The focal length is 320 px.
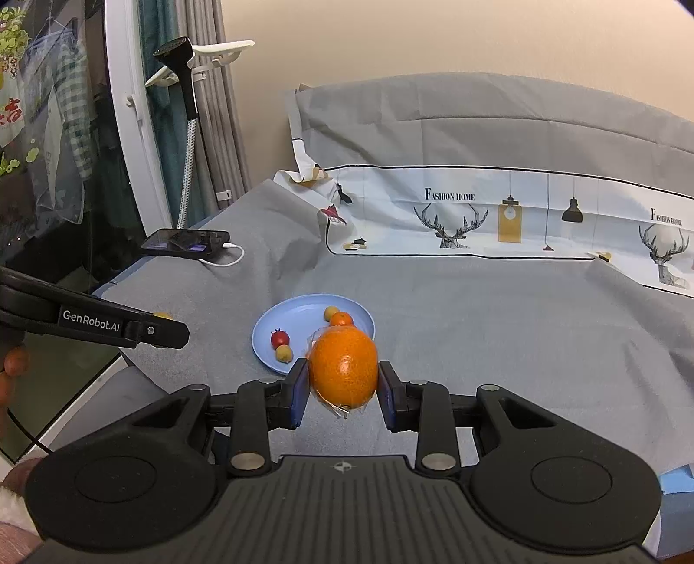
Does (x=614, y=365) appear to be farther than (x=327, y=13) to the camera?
No

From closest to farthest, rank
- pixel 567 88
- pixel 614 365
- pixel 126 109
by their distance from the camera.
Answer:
pixel 614 365 < pixel 567 88 < pixel 126 109

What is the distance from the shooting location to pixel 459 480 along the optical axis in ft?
0.173

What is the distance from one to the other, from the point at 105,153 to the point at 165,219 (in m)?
0.558

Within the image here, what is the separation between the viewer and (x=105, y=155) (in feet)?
3.660

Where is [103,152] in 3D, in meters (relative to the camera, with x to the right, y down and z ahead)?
(-1.130, -0.655, 1.100)

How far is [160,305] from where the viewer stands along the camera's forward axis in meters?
0.403

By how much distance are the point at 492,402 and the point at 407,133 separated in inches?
30.59

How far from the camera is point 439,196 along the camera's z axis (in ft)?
2.465

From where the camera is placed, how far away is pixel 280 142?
107.1cm

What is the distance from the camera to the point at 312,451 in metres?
0.356

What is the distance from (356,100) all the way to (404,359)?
664mm

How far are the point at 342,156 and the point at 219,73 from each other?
635mm

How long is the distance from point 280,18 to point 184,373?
1125 millimetres

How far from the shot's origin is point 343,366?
0.124 meters

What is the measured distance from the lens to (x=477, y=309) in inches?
21.70

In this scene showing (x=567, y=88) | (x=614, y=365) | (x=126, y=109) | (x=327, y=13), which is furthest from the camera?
(x=126, y=109)

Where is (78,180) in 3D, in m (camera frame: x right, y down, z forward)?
(-1.215, -0.507, 1.039)

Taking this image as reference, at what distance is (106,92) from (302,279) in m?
1.213

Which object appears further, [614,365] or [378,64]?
[378,64]

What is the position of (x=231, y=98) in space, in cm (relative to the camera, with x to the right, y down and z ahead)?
(-42.5, -72.5, 100.5)

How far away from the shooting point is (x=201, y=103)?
30.35 inches
